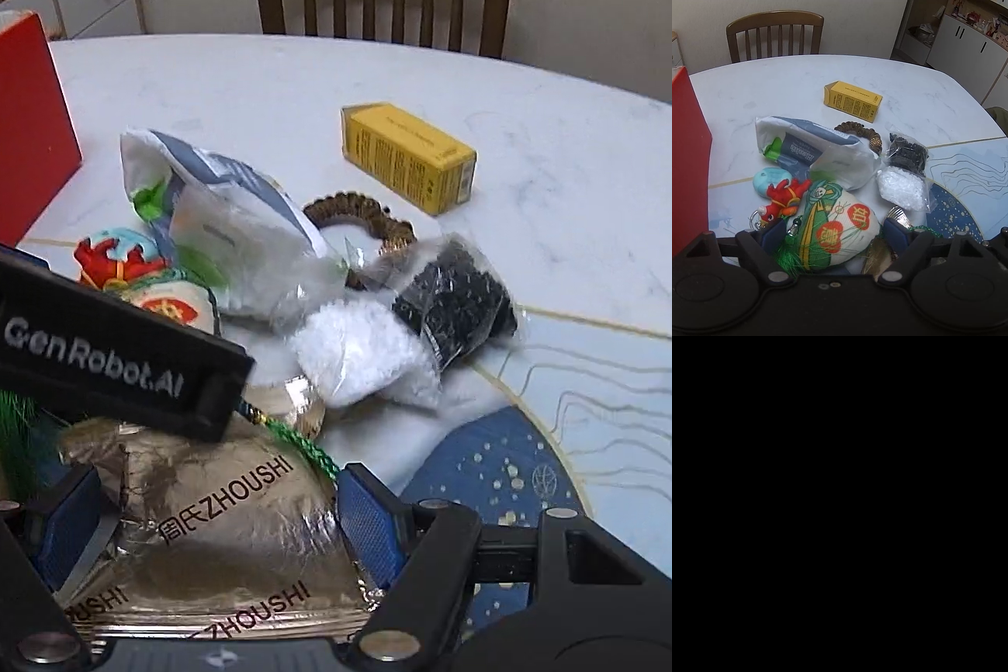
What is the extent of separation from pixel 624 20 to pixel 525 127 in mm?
854

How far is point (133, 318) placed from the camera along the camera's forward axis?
0.094m

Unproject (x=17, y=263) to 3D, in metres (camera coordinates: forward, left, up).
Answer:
(0.077, 0.047, 0.011)

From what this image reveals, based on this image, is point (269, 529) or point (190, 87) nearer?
point (269, 529)

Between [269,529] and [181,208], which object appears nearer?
[269,529]

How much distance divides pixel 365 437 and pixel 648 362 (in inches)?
5.49

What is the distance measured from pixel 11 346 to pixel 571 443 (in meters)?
0.199

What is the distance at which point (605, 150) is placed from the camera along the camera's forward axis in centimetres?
35.9

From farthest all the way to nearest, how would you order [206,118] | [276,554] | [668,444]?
[206,118], [668,444], [276,554]

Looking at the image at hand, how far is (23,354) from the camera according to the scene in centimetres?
8.0

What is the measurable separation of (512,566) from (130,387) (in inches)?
2.86

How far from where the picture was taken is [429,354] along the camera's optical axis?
21.5 cm

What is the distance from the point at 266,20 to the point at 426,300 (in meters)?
0.907

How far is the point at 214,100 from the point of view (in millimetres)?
386

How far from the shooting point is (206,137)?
35.2cm

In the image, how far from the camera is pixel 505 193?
317 millimetres

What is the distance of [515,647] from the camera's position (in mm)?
57

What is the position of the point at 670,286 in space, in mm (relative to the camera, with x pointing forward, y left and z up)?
(273, -181, 25)

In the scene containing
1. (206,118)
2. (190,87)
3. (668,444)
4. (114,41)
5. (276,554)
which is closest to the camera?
(276,554)

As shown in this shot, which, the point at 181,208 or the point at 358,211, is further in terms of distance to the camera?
the point at 358,211

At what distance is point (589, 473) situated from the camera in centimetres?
20.4

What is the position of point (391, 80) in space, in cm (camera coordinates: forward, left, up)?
(41.0, -4.8, 19.1)

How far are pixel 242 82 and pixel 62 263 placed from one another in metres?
0.217
